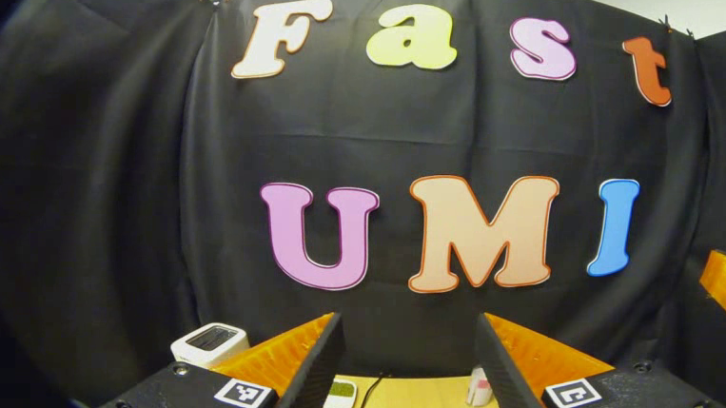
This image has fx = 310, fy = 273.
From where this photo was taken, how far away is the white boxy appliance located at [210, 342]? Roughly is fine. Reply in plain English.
The camera is separated from the white boxy appliance located at [210, 342] by 61 cm.

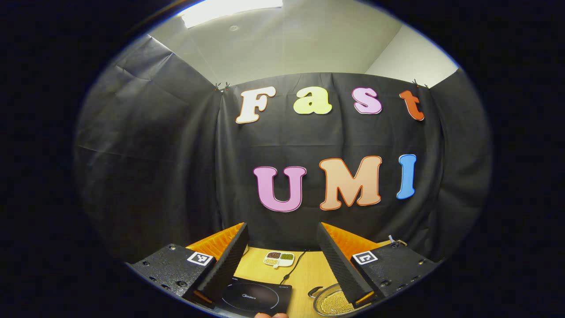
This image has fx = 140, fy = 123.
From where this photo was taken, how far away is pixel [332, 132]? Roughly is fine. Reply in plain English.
The camera is separated from pixel [332, 132] by 71 cm.

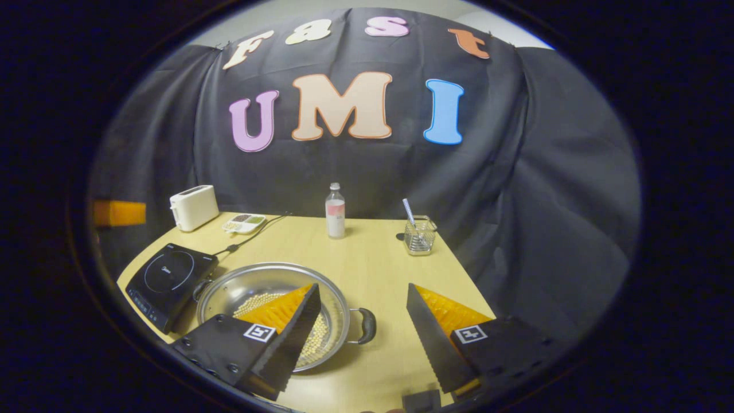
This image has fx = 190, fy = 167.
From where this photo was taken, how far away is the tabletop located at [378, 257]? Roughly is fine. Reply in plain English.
The camera is separated from the tabletop located at [378, 257] by 51 cm.

